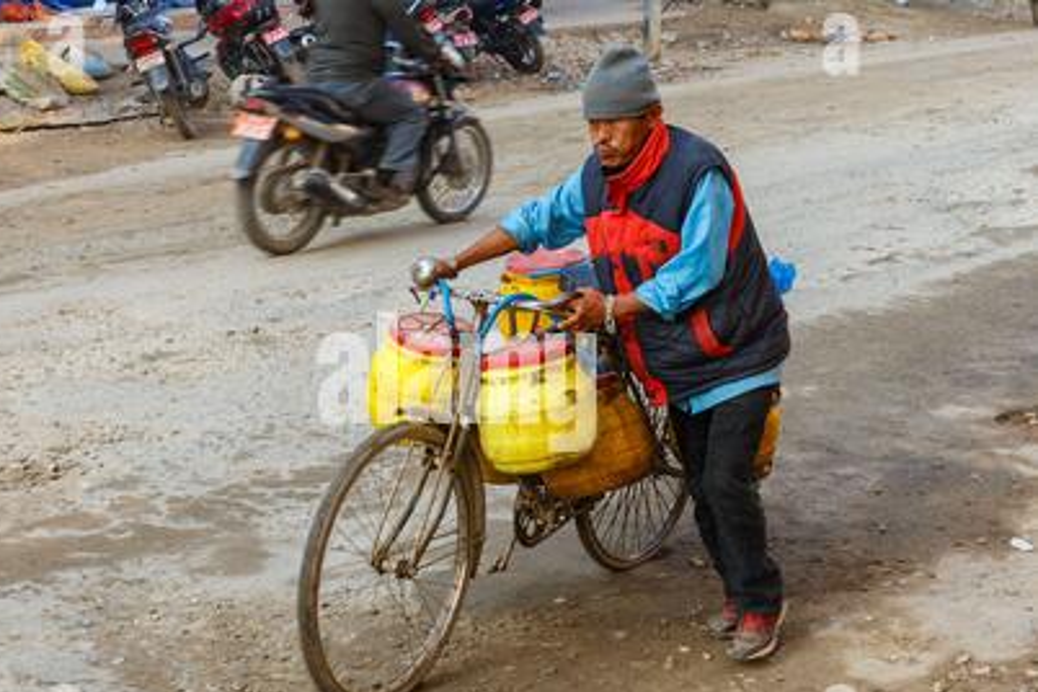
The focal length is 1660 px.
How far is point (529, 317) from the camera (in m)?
4.66
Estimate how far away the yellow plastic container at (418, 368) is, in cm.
447.3
